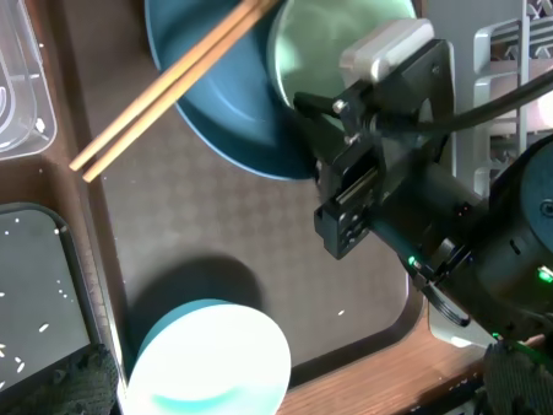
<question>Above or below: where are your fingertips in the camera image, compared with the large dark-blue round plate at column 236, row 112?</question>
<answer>In the camera image, the fingertips are below the large dark-blue round plate at column 236, row 112.</answer>
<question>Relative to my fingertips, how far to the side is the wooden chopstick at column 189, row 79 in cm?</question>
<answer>The side offset from the fingertips to the wooden chopstick at column 189, row 79 works out to 6.3cm left.</answer>
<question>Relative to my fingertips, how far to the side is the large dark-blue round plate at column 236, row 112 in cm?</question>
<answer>The side offset from the fingertips to the large dark-blue round plate works out to 4.7cm left.</answer>
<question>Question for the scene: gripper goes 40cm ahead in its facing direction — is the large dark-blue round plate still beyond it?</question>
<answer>no</answer>
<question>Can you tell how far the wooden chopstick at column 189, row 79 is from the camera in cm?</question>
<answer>In camera coordinates, the wooden chopstick at column 189, row 79 has a depth of 23.3cm.</answer>
